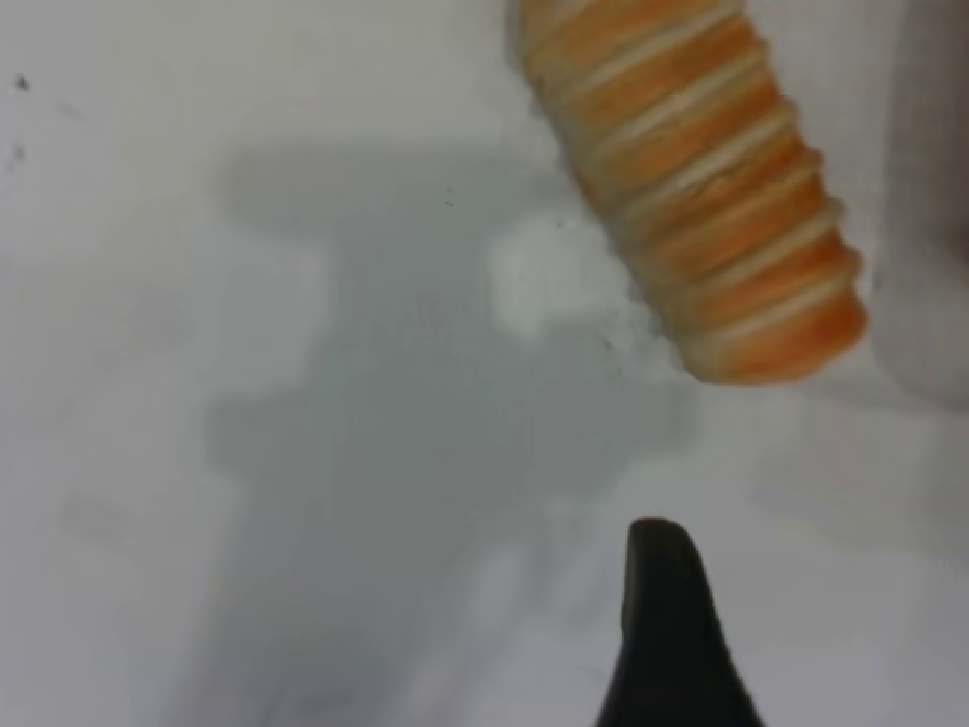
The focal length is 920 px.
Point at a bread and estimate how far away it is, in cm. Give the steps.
Location: (671, 114)
Edge pixels: (602, 218), (795, 123)
Apparent size = sqrt((795 - 602)**2 + (218 - 123)**2) = 215 px
True size ~ 6.0 cm
Depth = focal length * true size / apparent size = 920 * 6.0 / 215 = 25.7 cm
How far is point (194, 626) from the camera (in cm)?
30.1
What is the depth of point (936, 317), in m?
0.314
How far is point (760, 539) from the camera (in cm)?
31.8
